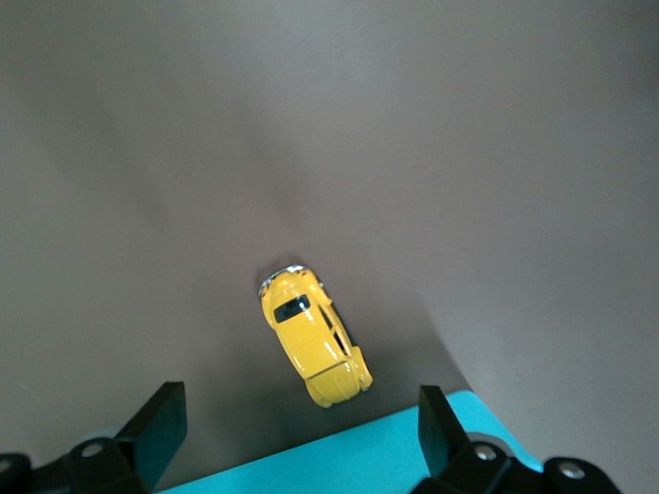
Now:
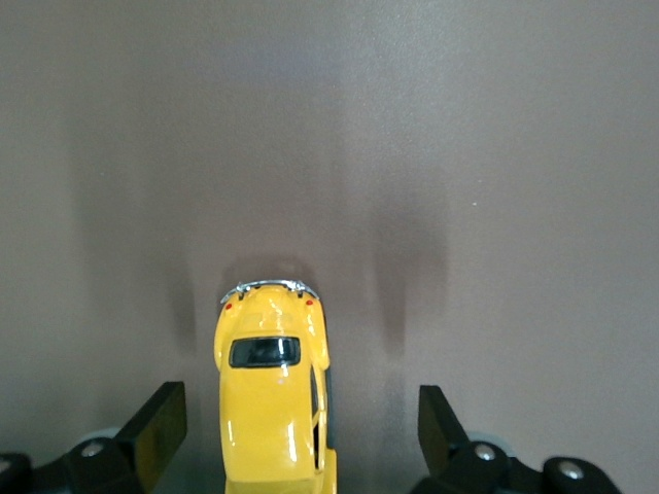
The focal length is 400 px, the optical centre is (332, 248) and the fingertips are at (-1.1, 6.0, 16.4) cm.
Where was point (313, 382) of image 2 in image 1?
[323, 313]
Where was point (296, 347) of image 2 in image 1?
[307, 299]
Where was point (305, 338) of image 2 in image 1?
[309, 292]
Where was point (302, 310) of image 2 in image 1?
[302, 279]
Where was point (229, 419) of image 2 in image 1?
[290, 350]
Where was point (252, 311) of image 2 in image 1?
[277, 291]
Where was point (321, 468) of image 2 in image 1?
[350, 355]
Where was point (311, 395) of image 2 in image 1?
[325, 319]
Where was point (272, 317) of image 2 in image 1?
[288, 290]
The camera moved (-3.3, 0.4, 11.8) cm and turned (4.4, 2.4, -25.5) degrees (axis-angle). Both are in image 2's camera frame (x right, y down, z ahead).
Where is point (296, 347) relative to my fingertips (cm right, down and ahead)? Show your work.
Match in image 1: (307, 299)
Lens distortion: small
With the camera's turn undone = (307, 299) rotated by (-4.4, -2.4, 25.5) degrees = (264, 310)
Disparity in y = 310 − 347 = -37 px
Pixels from centre = 310 − 248 = 62 px
Depth = (focal length × move down − pixels from centre × move ahead) / disparity = (400 × 0.4 − 62 × 11.8) / (-37) = (160 − 731.6) / (-37) = -571.6 / (-37) = 15.4 cm
Right of the camera = (x − centre x) × depth / focal length = (296 − 332) × 15.4 / 400 = -1.4 cm
Down from the camera = (y − centre y) × depth / focal length = (347 − 248) × 15.4 / 400 = 3.8 cm
Offset = (right, down, depth) − fingertips = (-1.4, 3.8, 15.4) − (-1.1, 6.0, 16.4) = (-0.3, -2.2, -1.0) cm
Between the fingers? no
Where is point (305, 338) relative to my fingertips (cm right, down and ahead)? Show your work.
Match in image 1: (309, 292)
Lens distortion: small
With the camera's turn undone = (309, 292) rotated by (-4.4, -2.4, 25.5) degrees = (269, 304)
Disparity in x = 269 − 305 = -36 px
Pixels from centre = 269 − 332 = -63 px
Depth = (focal length × move right − pixels from centre × move ahead) / disparity = (400 × (-3.3) − (-63) × 11.8) / (-36) = (-1320 − (-743.4)) / (-36) = -576.6 / (-36) = 16.0 cm
Right of the camera = (x − centre x) × depth / focal length = (305 − 332) × 16.0 / 400 = -1.1 cm
Down from the camera = (y − centre y) × depth / focal length = (338 − 248) × 16.0 / 400 = 3.6 cm
Offset = (right, down, depth) − fingertips = (-1.1, 3.6, 16.0) − (-1.1, 6.0, 16.4) = (0.0, -2.4, -0.4) cm
Between the fingers? no
